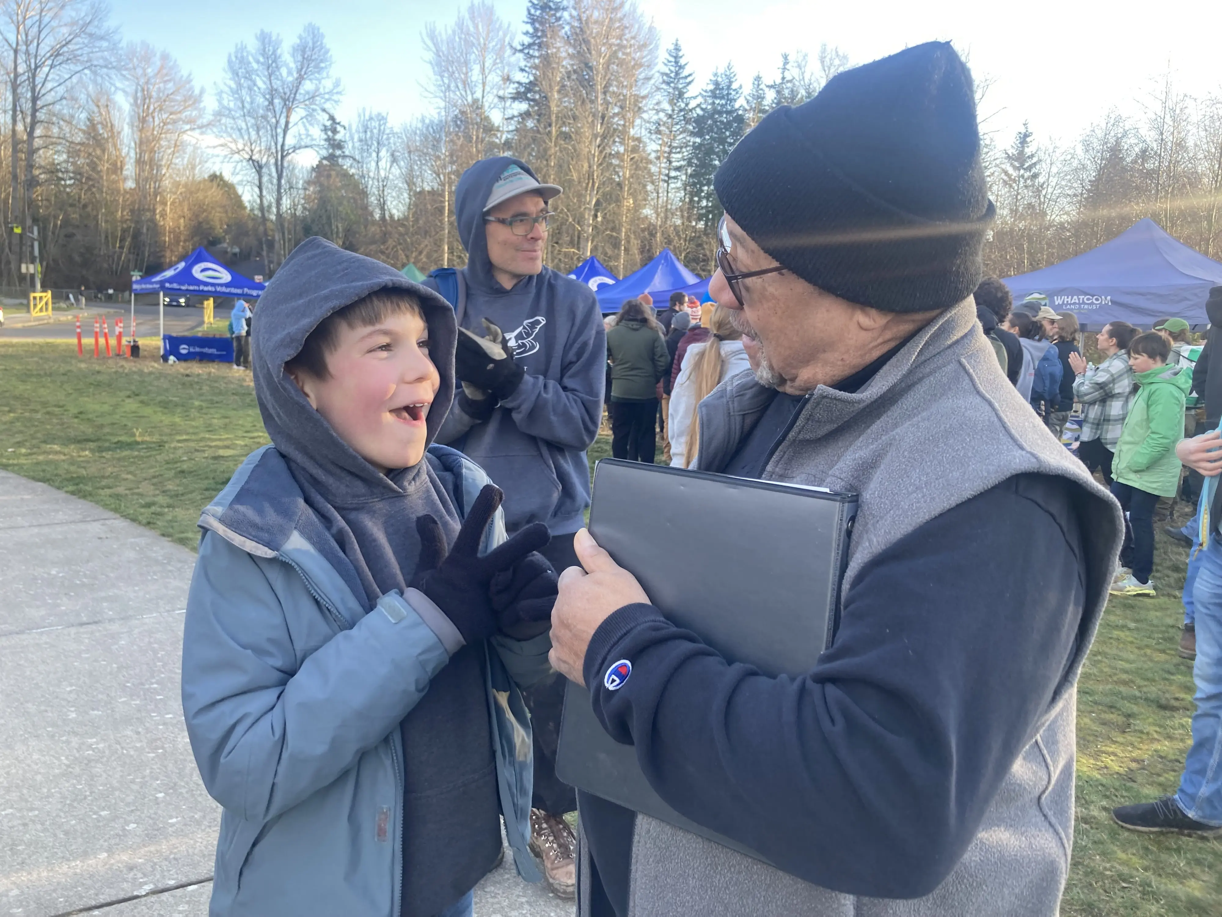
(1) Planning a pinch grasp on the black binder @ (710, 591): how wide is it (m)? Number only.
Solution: 0.295
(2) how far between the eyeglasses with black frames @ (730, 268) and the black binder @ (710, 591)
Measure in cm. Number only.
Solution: 30.9
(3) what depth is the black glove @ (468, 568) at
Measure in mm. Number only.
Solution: 1221
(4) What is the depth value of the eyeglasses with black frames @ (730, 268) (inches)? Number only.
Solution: 42.4
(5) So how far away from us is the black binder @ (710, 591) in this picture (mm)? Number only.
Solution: 968
